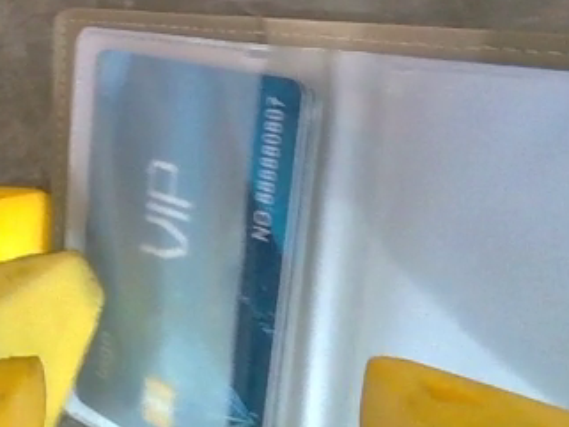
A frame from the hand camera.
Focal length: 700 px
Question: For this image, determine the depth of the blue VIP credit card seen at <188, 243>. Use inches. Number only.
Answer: 5.6

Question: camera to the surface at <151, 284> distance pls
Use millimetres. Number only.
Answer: 151

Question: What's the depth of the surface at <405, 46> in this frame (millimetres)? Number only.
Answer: 119

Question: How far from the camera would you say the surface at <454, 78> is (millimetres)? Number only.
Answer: 108

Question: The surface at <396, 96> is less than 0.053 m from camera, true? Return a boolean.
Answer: false

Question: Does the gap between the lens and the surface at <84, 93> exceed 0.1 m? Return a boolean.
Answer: true

